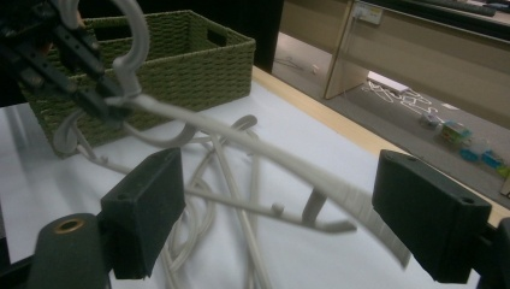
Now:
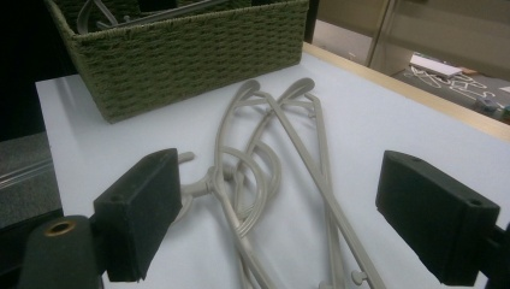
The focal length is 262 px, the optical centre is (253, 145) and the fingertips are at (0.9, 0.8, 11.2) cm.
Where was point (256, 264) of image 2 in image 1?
out of view
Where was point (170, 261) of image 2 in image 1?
out of view
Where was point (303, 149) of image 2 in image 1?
[236, 188]
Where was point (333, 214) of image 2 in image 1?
[252, 248]
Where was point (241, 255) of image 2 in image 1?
out of view
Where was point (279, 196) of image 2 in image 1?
[211, 232]
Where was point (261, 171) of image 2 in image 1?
[198, 207]
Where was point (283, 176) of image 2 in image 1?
[217, 212]
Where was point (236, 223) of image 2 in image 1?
[169, 261]
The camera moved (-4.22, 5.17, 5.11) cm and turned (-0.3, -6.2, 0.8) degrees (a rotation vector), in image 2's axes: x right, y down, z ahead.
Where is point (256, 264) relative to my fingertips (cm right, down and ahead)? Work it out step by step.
Match in image 1: out of view, so can't triangulate
Depth by eye ~ 20.7 cm
Right of the camera = (x - centre x) * depth / focal length = (256 - 253) * 20.7 / 262 = 0.2 cm
Down from the camera = (y - centre y) * depth / focal length = (264 - 145) * 20.7 / 262 = 9.4 cm
From the fingertips = (right, down, depth) - fingertips = (0.2, 9.4, 20.7) - (0.9, 0.8, 11.2) = (-0.7, 8.6, 9.5) cm
Is that point where the fingertips would close? no
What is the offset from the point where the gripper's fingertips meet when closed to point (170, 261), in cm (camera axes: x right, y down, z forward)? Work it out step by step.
Match in image 1: out of view, so can't triangulate
Depth by eye ~ 21.8 cm
Right of the camera ~ -7.0 cm
Down from the camera ~ 9.8 cm
From the fingertips = (right, down, depth) - fingertips = (-7.0, 9.8, 21.8) - (0.9, 0.8, 11.2) = (-7.9, 9.0, 10.6) cm
Is that point where the fingertips would close? no
